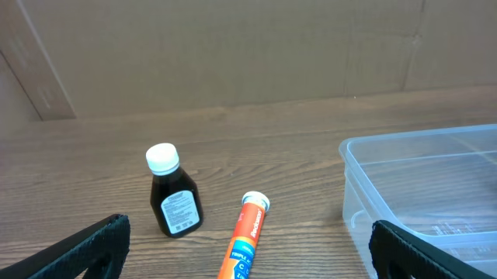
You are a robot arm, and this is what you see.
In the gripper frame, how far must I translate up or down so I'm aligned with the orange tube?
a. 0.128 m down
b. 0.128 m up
a
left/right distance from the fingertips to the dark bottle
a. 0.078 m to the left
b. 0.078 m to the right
a
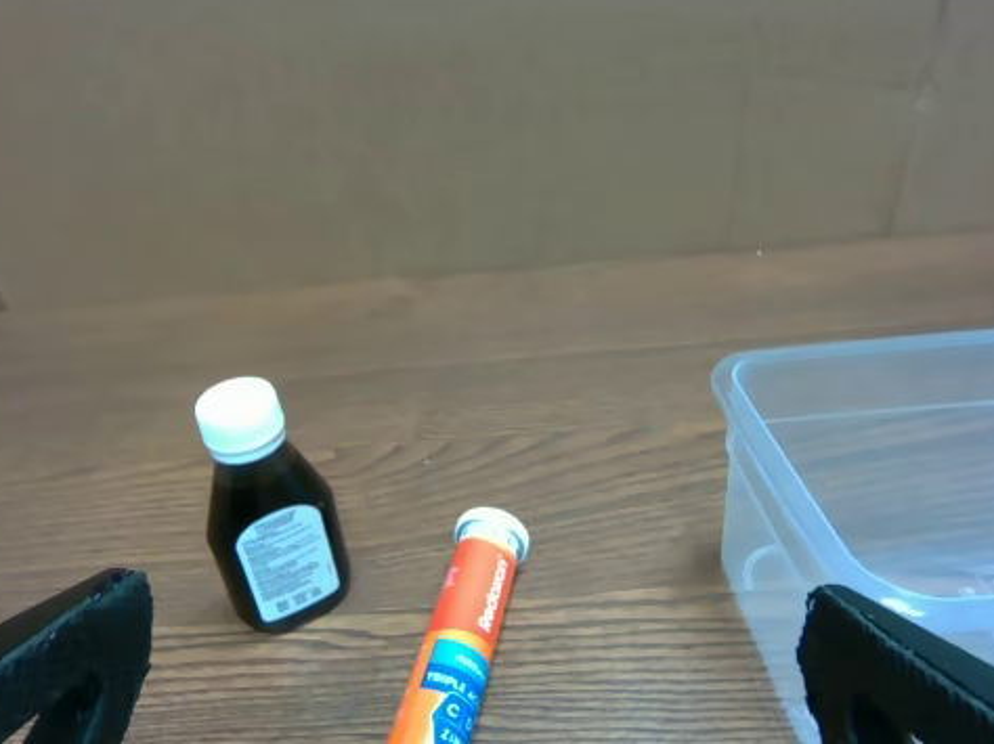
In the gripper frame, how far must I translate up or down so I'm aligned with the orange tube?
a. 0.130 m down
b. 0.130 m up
a
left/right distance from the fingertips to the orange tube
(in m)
0.002 m to the left
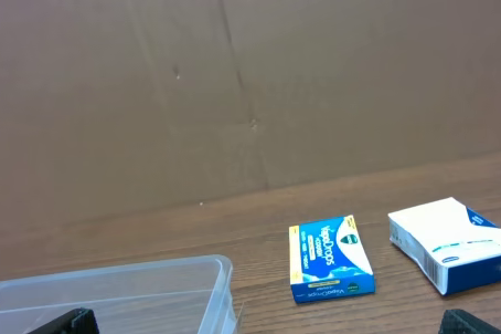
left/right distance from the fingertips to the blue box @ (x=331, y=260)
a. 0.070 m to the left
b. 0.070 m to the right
b
